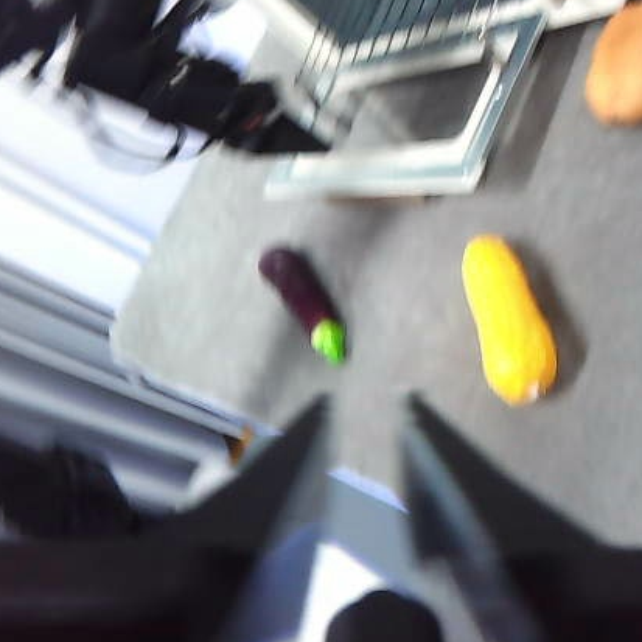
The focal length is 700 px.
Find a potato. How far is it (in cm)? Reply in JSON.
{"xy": [638, 61], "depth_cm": 45.9}
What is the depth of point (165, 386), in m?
0.791
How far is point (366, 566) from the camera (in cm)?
50.0
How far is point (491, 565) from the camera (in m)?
0.074
